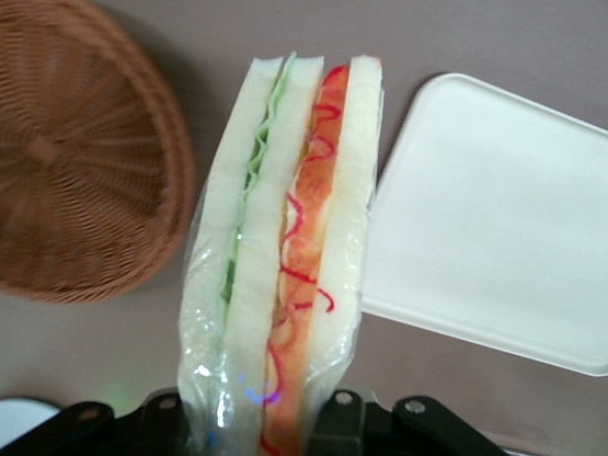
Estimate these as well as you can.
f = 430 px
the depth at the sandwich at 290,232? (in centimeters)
Somewhere near 12.9 centimeters.
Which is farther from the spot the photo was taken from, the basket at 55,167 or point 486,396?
Point 486,396 is farther.
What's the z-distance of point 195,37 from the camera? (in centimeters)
Roughly 37.5 centimeters.
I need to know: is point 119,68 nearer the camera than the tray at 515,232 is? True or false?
True
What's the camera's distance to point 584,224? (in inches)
Maybe 17.1 inches.
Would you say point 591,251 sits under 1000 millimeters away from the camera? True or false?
True
